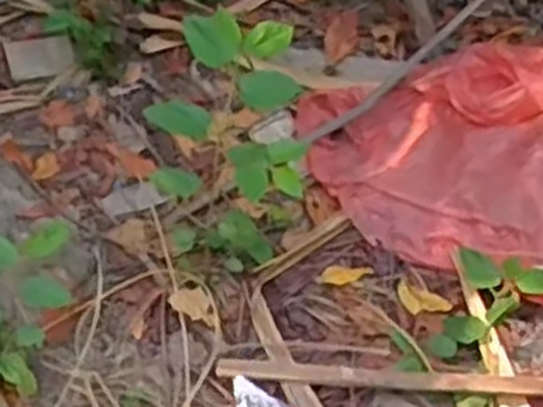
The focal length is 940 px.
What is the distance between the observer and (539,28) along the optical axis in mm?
1292

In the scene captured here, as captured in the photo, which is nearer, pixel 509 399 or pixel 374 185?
pixel 509 399

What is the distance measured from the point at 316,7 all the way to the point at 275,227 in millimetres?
411

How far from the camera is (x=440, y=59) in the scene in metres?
1.245

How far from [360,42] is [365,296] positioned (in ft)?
1.421

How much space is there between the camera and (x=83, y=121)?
1.224m

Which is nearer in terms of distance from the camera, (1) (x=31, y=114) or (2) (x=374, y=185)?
(2) (x=374, y=185)

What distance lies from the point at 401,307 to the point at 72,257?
37.2 cm

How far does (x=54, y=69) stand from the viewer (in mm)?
1270

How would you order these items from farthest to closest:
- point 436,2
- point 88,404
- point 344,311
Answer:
1. point 436,2
2. point 344,311
3. point 88,404

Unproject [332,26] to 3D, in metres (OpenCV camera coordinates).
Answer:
(0.087, -0.252, 1.341)

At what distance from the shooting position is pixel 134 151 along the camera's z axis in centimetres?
118.8

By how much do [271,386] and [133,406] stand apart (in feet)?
0.447

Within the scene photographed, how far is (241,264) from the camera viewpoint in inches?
41.19

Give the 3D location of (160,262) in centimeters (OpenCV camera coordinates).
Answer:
(-12.3, 6.6, 104.4)

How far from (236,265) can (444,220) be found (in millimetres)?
249

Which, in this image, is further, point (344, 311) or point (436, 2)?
point (436, 2)

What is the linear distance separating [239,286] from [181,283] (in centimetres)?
6.3

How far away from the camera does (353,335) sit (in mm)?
994

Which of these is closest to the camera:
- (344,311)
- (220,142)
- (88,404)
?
(88,404)

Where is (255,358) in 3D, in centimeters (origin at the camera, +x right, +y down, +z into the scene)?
(-1.6, 16.2, 97.2)

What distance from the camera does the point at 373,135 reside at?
1185 millimetres

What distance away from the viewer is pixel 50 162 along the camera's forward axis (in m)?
1.173
